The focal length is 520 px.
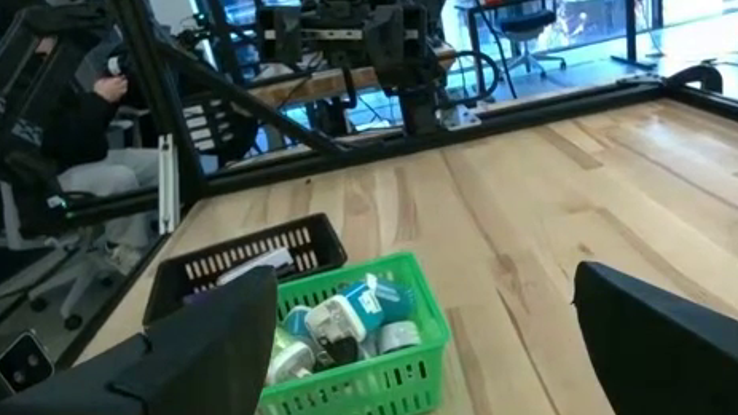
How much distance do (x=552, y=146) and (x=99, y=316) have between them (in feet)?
1.855

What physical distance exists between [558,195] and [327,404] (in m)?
0.353

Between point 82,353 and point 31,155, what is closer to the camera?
point 82,353

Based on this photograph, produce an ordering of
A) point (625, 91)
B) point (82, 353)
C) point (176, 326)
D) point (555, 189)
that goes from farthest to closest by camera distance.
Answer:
point (625, 91) > point (555, 189) > point (82, 353) > point (176, 326)

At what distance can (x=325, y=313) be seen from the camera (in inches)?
12.41

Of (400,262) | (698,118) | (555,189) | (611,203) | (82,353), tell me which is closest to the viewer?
(400,262)

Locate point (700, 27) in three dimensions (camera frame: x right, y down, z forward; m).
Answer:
(2.622, -1.417, 3.969)

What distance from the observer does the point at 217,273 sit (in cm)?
48.0

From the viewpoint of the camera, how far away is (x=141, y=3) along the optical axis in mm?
696

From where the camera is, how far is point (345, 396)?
0.291 metres

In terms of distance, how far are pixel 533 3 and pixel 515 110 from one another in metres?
3.539

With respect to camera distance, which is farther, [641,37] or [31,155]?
[641,37]

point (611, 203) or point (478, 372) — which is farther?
point (611, 203)

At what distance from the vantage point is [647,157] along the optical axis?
0.578m

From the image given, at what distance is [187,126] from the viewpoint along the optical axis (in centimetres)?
76.4

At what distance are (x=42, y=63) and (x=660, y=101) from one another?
3.146ft

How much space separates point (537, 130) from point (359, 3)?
1.078ft

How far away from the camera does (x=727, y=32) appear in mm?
3944

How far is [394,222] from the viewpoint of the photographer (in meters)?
0.566

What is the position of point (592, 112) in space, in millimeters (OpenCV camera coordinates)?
(336, -143, 767)

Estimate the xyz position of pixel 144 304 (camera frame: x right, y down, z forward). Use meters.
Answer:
(-0.222, 0.095, 0.521)

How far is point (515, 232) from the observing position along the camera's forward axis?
1.598 ft

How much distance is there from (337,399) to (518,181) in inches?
15.21
